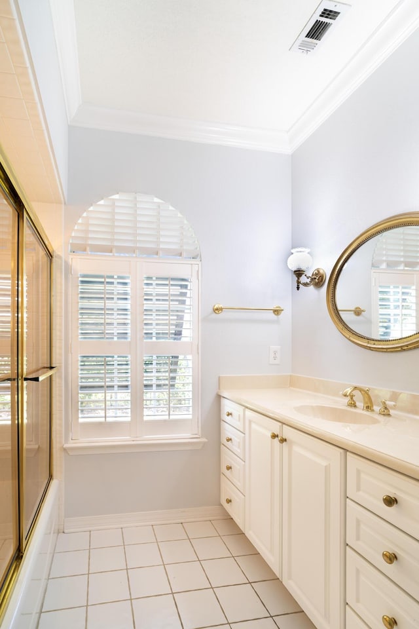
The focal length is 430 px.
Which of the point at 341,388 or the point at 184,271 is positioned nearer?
the point at 341,388

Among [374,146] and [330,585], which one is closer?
[330,585]

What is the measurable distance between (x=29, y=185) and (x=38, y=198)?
27cm

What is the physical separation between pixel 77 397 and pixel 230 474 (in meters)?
1.05

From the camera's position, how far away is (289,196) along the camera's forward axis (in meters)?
3.05

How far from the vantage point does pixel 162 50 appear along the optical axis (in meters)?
2.11

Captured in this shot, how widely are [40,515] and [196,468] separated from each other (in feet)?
3.71

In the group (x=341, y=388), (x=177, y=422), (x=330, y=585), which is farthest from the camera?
(x=177, y=422)

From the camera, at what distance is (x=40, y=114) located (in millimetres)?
1539

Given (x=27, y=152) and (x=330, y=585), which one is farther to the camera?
(x=27, y=152)

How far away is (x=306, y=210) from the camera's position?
283cm

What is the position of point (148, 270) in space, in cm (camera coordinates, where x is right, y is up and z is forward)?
(-39, 28, 275)

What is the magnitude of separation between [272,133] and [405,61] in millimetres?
1115

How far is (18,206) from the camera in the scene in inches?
55.4

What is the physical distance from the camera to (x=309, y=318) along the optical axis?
276 cm

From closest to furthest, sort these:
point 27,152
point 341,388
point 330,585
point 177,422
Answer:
1. point 330,585
2. point 27,152
3. point 341,388
4. point 177,422

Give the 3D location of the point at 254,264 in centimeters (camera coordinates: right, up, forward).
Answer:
(31, 35, 296)

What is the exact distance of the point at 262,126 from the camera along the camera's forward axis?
288 cm

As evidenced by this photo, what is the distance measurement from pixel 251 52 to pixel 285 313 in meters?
1.60

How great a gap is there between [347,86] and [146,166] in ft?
4.19

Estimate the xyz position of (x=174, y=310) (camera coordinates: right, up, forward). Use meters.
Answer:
(-0.23, 0.02, 2.78)

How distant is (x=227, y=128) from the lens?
2859 mm

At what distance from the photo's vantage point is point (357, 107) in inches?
89.8
